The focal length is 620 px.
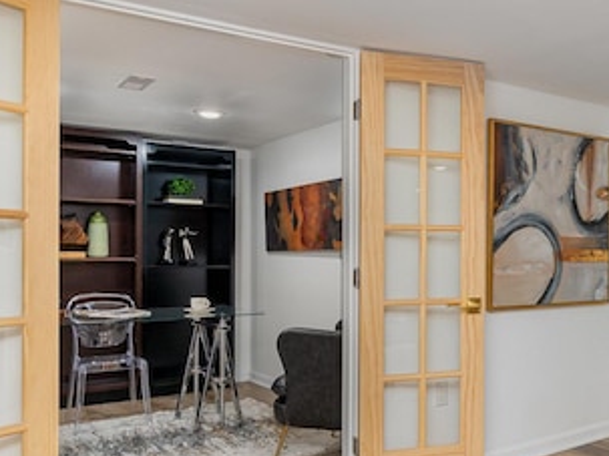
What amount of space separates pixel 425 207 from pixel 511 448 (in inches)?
62.5

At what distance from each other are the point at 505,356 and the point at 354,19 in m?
2.09

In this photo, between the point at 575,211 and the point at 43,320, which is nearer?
the point at 43,320

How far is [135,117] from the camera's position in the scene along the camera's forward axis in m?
4.97

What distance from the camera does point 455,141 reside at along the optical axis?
10.4ft

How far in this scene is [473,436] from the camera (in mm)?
3092

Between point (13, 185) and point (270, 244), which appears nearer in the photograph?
point (13, 185)

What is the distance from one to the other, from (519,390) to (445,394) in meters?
0.71

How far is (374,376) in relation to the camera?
3.00 m

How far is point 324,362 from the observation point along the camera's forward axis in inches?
131

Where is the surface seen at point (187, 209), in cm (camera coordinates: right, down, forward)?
(-106, -16, 621)

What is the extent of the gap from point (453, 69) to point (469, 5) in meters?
0.72

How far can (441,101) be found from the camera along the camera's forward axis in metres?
3.18

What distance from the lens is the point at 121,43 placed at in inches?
128

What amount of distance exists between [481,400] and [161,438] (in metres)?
2.25

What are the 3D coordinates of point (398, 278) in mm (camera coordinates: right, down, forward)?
(494, 259, 3109)

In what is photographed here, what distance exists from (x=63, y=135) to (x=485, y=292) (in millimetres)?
3824

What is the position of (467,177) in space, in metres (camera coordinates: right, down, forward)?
(0.86, -0.26, 3.14)

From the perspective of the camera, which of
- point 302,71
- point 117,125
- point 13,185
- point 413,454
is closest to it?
point 13,185

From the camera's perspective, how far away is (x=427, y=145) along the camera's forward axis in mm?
3144

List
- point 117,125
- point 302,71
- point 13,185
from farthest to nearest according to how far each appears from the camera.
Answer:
point 117,125
point 302,71
point 13,185

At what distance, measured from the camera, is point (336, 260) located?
4834mm
